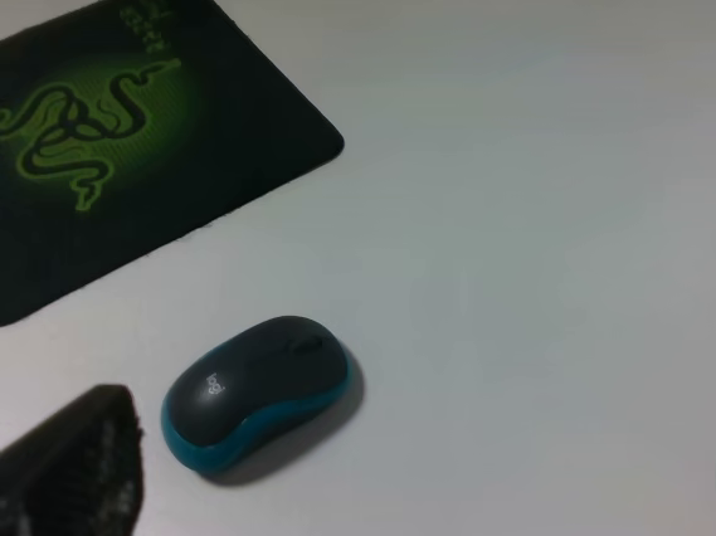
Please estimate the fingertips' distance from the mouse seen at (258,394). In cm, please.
The fingertips are 26.4 centimetres from the mouse seen at (258,394).

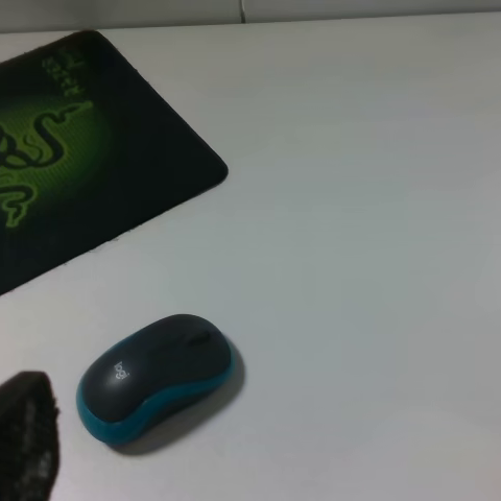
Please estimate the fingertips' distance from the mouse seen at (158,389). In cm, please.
The fingertips are 26.2 centimetres from the mouse seen at (158,389).

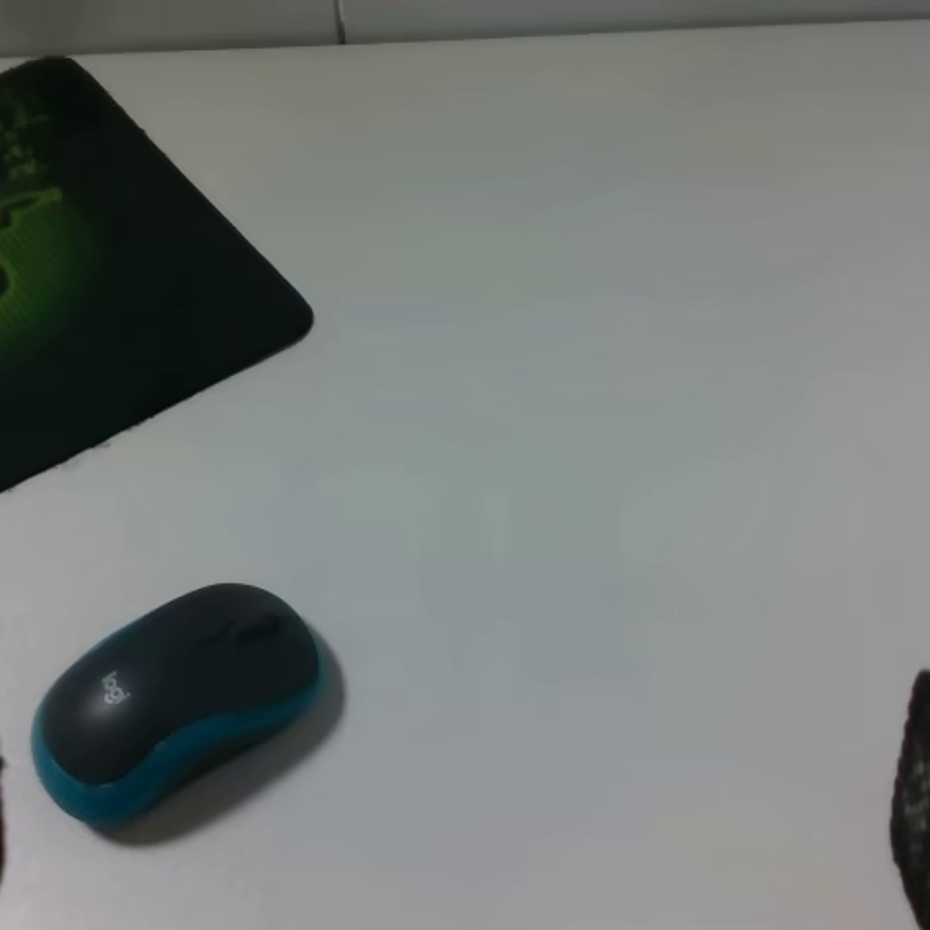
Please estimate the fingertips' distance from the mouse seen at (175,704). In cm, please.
The fingertips are 26.4 centimetres from the mouse seen at (175,704).

